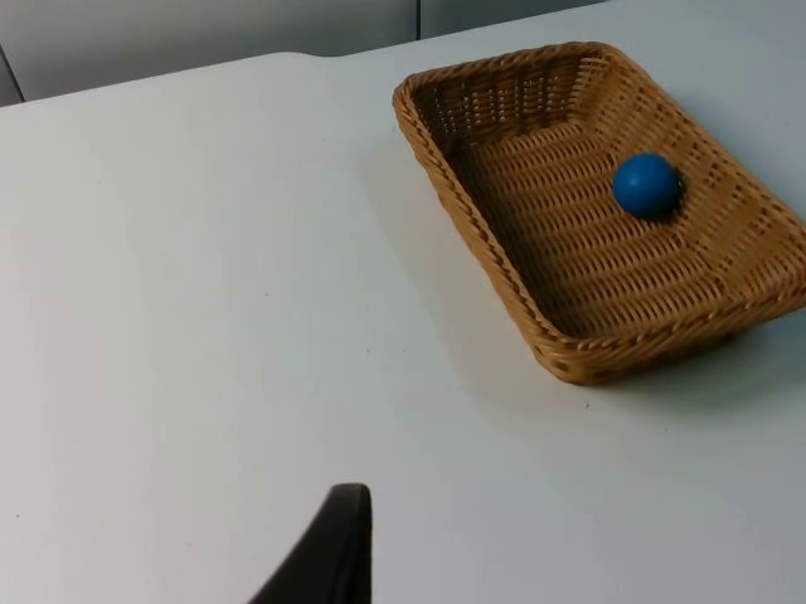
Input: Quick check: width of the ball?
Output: 5.3 centimeters
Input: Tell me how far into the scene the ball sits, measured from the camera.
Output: 56.2 centimeters
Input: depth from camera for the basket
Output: 48.8 centimeters
